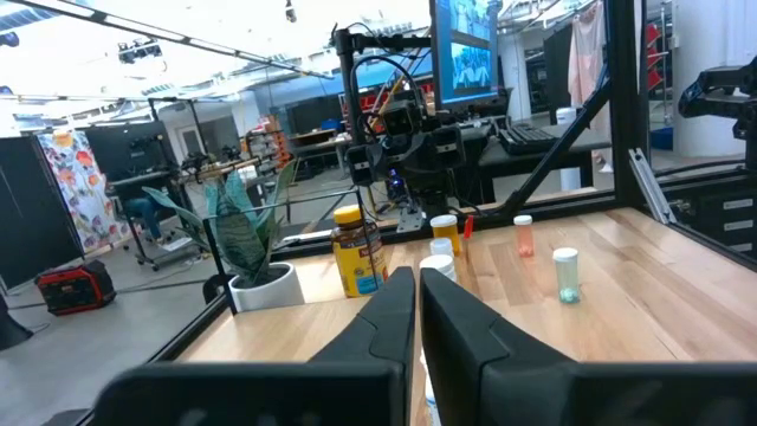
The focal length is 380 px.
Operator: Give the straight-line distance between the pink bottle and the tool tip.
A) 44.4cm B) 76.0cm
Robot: A
